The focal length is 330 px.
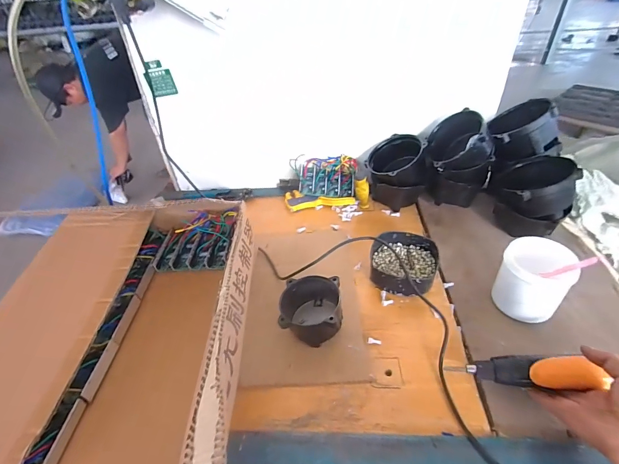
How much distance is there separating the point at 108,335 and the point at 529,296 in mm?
635

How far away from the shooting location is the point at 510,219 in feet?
2.221

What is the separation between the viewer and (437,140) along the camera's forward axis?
74.4 centimetres

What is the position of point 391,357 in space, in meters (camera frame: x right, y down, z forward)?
(0.126, 0.193, 0.506)

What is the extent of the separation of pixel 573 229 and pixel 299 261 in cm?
58.7

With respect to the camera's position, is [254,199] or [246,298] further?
[254,199]

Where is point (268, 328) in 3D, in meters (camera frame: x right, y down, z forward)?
(-0.067, 0.159, 0.543)

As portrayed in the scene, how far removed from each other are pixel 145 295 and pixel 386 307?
16.36 inches

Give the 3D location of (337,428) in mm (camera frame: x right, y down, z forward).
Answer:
(37, 259, 434)

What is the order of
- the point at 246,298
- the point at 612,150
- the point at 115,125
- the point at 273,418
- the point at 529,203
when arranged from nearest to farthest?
1. the point at 273,418
2. the point at 246,298
3. the point at 529,203
4. the point at 612,150
5. the point at 115,125

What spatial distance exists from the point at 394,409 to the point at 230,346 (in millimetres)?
238

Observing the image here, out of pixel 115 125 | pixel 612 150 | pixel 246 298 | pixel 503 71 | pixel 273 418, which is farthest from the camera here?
pixel 115 125

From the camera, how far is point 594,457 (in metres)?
0.382

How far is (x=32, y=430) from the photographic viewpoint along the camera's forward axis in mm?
356

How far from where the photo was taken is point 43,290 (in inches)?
20.64

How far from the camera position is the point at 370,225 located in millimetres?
759

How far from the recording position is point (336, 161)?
828mm

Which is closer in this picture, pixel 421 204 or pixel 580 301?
pixel 580 301

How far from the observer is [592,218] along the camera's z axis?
761mm

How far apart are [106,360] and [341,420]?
33.6 centimetres

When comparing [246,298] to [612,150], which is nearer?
[246,298]

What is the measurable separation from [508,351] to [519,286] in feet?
0.330

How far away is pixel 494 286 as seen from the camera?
1.863 ft
